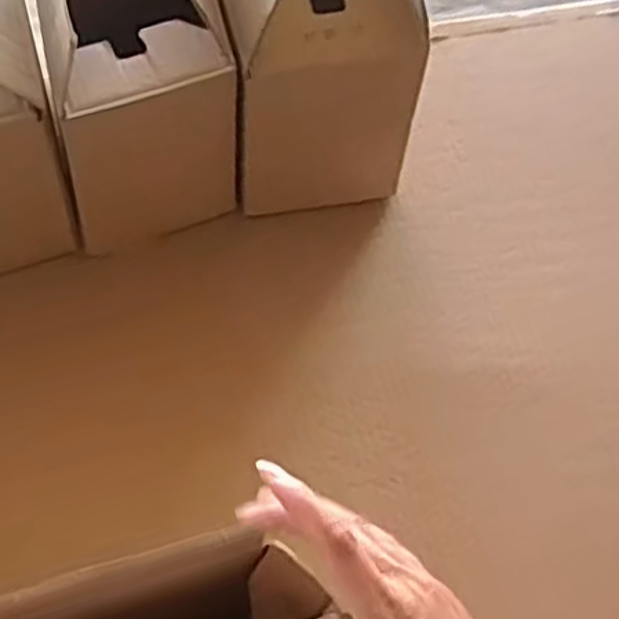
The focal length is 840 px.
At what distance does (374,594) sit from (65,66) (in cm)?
36.6

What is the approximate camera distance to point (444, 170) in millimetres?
732

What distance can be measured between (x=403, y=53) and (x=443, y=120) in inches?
6.40

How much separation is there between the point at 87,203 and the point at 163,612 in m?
0.35

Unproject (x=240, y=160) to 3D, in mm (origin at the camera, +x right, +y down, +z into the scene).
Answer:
(-55, -118, 664)

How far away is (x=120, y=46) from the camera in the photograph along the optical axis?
584 millimetres

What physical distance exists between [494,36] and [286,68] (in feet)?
0.98

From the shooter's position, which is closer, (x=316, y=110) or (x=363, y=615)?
(x=363, y=615)

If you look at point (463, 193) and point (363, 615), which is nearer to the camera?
point (363, 615)

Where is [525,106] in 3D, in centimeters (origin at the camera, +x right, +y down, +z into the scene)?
(19.5, -18.4, 78.3)

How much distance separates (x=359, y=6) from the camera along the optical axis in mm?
588

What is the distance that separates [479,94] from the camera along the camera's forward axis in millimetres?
778

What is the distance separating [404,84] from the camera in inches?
24.67

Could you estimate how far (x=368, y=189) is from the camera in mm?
701

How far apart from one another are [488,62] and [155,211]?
347 mm

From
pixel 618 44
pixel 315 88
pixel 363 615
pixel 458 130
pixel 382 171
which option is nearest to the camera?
pixel 363 615

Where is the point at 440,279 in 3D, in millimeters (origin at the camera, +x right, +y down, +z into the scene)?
(102, -24, 677)

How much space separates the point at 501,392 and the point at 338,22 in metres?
0.29

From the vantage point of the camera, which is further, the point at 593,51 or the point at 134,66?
the point at 593,51

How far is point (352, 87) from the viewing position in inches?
24.69

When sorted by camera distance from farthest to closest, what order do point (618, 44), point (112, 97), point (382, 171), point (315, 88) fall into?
point (618, 44) → point (382, 171) → point (315, 88) → point (112, 97)

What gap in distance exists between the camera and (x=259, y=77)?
610 millimetres

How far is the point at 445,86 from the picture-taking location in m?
0.78
